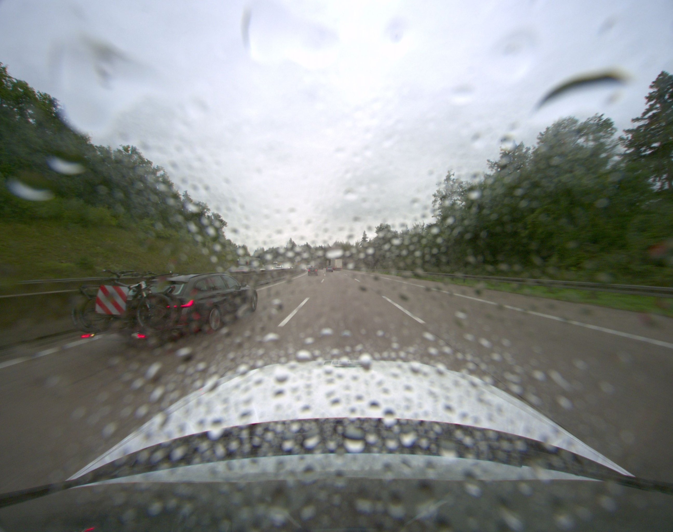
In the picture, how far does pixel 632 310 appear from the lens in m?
7.84

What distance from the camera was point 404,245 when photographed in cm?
6384

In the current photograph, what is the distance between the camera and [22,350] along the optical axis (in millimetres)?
2918

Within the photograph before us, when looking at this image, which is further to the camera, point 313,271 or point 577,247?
point 313,271

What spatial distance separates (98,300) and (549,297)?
14460mm

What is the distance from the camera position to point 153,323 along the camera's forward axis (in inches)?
153

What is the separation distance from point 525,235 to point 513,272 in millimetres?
2853

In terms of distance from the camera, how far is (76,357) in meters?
3.25

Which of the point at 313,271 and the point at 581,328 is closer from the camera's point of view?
the point at 581,328

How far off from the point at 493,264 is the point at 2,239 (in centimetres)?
4999

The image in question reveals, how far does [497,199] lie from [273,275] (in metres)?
22.5

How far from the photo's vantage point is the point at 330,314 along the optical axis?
25.9 feet

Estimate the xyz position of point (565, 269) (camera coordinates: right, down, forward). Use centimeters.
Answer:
(1427, 30, 1604)

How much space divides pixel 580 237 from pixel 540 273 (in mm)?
3017

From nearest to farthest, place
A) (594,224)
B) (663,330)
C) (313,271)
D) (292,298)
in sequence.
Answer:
(663,330)
(292,298)
(594,224)
(313,271)

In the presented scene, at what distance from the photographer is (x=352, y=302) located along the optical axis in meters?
10.5

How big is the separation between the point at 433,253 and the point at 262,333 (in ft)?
105

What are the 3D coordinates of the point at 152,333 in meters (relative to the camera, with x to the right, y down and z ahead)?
(-3.02, 1.08, 4.01)

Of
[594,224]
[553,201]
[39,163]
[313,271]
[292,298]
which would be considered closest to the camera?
[39,163]

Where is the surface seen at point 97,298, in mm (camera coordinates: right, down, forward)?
(-3249, 447, 3353)

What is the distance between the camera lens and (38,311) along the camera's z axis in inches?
121

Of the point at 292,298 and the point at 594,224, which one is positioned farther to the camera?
the point at 594,224

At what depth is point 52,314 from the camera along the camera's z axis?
312 cm
